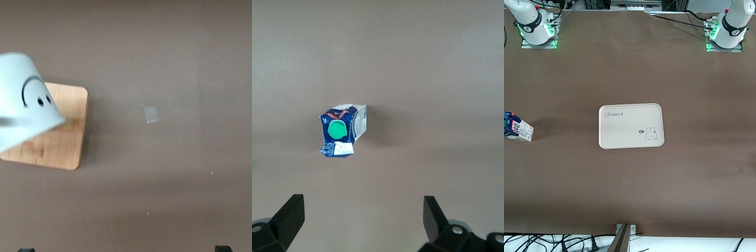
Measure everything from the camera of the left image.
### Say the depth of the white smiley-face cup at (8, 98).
315mm

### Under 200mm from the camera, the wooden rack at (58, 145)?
No

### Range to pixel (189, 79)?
568mm

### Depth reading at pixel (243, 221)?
553mm

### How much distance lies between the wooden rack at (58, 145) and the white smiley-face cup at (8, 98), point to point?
277mm

